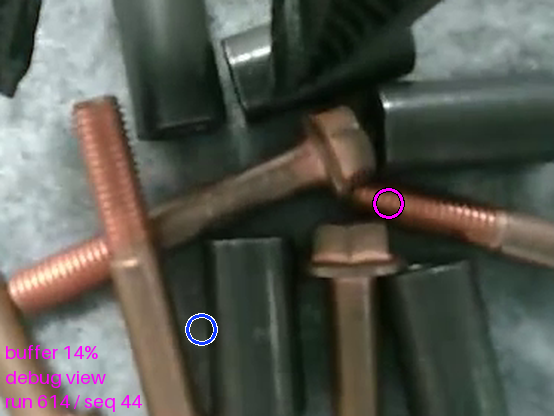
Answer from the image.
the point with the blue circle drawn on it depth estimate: 12.8 cm.
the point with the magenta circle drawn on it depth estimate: 12.8 cm.
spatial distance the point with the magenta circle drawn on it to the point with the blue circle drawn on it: 4.3 cm.
